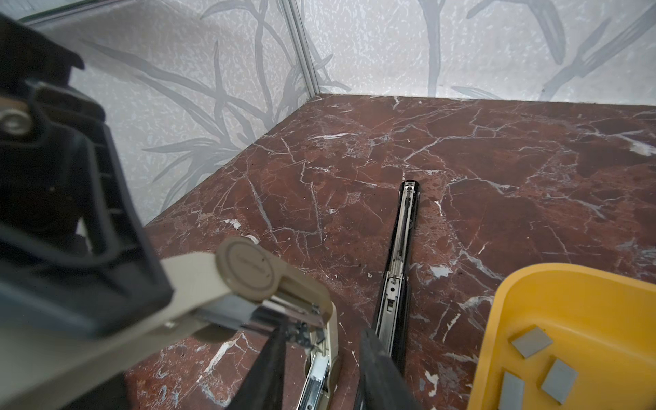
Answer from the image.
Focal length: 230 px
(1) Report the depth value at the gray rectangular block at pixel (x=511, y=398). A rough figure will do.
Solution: Approximately 17 cm
